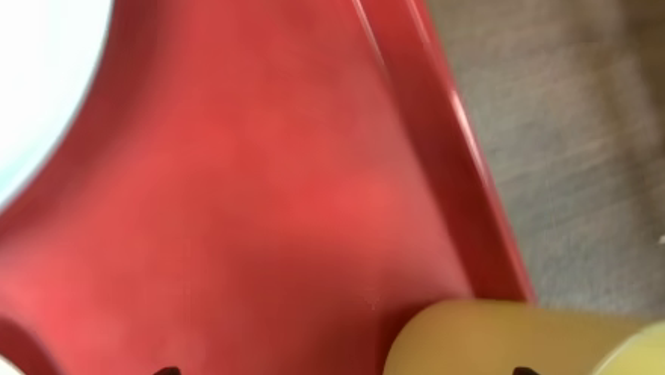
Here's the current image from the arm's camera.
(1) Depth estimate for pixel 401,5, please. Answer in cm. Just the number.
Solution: 16.7
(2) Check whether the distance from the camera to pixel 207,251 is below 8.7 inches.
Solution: yes
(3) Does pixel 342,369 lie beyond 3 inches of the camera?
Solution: yes
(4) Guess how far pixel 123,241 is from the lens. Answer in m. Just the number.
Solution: 0.146
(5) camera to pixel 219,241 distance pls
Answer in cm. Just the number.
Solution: 15.6
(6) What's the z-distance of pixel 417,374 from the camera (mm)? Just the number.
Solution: 147
